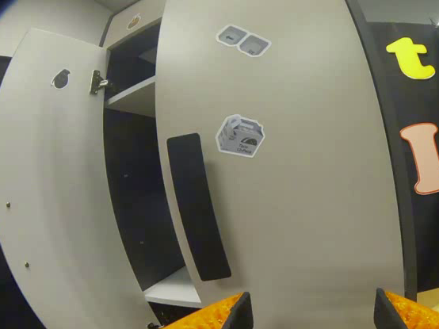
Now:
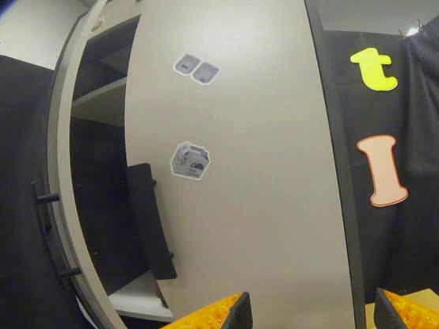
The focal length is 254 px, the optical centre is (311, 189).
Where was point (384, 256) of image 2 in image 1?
[430, 245]
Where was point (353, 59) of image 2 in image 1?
[388, 48]
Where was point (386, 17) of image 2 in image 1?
[416, 8]
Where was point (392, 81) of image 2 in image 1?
[430, 69]
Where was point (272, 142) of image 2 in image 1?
[324, 121]
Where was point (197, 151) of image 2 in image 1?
[249, 125]
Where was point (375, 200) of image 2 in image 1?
[419, 188]
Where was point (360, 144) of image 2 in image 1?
[403, 132]
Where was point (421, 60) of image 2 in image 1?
out of view
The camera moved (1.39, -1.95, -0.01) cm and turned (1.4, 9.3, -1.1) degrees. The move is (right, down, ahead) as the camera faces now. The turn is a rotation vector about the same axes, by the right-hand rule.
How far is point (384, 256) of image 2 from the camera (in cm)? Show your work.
Same point in image 1: (430, 245)
Lens distortion: too large to triangulate
Depth by eye ≈ 97.8 cm
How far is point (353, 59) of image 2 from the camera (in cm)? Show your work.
Same point in image 1: (388, 48)
Lens distortion: too large to triangulate
Depth by eye ≈ 104.4 cm
